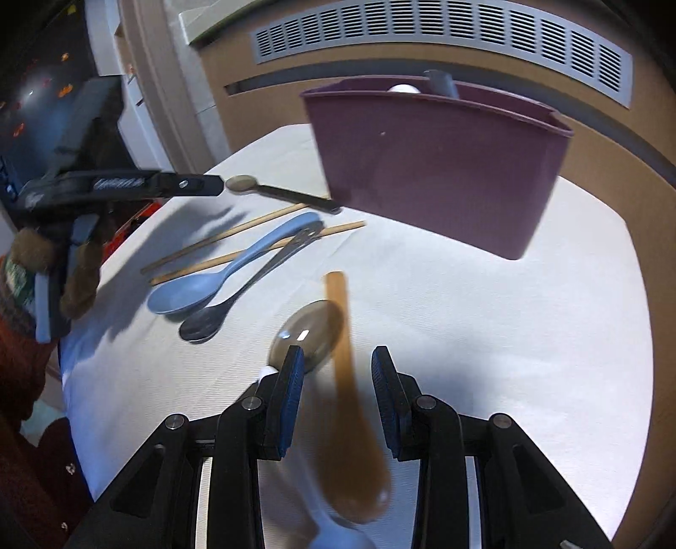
> camera to the light blue spoon near (221, 275) distance pls
Measure in cm. Return JSON.
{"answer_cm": 18.9}
> camera to the metal spoon bowl near (310, 333) distance pls
Measure in cm. Return JSON.
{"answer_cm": 13.6}
> camera to the black-handled spoon near (279, 191) distance pls
Measure in cm. Return JSON.
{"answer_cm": 25.3}
> camera to the brown spoon near (351, 405) distance pls
Measure in cm. Return JSON.
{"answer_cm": 12.0}
> camera to the point at (399, 146) distance pls
Measure in cm. Return JSON.
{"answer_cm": 14.7}
> camera to the maroon utensil holder near (435, 163) distance pls
Measure in cm. Return JSON.
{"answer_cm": 14.2}
> Is it the point at (345, 388) or the point at (462, 98) that's farther from the camera? Return JSON.
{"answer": "point at (462, 98)"}
